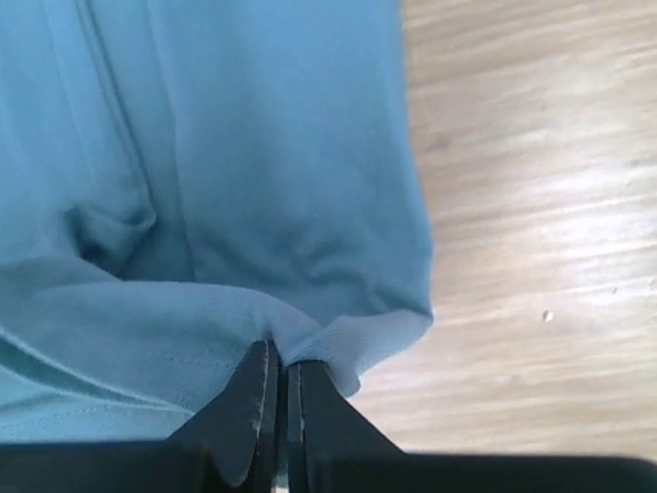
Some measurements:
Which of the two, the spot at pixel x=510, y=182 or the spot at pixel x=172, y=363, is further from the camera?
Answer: The spot at pixel x=510, y=182.
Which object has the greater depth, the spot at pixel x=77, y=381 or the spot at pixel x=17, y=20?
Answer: The spot at pixel x=17, y=20.
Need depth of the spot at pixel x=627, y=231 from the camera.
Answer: 10.4 inches.
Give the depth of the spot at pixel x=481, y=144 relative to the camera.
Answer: 10.4 inches.
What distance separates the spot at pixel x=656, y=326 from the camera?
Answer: 10.6 inches.
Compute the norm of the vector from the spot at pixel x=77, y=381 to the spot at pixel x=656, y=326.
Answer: 9.4 inches.
